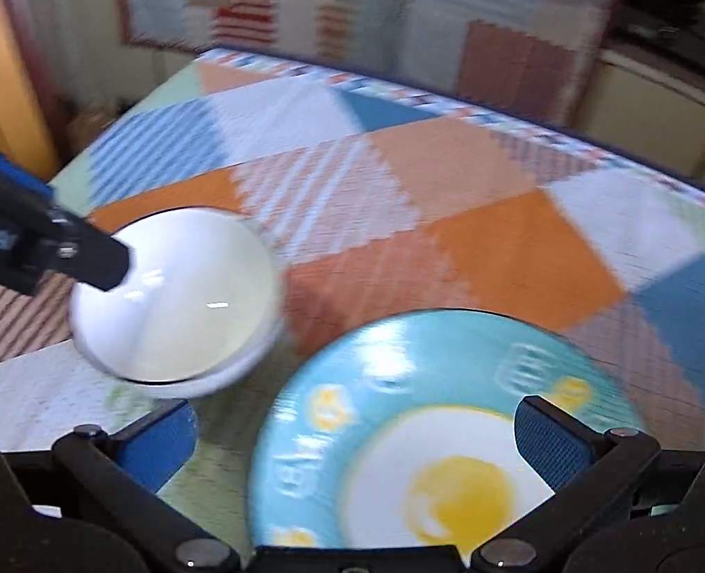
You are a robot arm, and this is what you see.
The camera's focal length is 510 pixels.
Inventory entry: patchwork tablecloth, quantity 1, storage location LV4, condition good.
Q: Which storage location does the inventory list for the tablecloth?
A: Location LV4
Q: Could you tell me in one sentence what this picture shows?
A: A robot gripper with blue-padded fingers hovers over a table with a colourful patchwork cloth, where a white bowl sits beside a teal-rimmed plate with a yellow and white centre.
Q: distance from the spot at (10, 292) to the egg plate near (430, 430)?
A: The spot at (10, 292) and the egg plate near (430, 430) sit about 32.1cm from each other.
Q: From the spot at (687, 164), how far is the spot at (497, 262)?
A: The straight-line distance between the spot at (687, 164) and the spot at (497, 262) is 106.7cm.
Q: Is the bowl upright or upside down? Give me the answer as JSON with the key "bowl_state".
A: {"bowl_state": "upright"}
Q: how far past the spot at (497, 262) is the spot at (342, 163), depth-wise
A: The depth offset of the spot at (342, 163) relative to the spot at (497, 262) is 6.1cm.
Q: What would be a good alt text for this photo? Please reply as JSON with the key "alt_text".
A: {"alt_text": "Gripper fingers above a patchwork tablecloth set with a bowl and a decorated plate"}
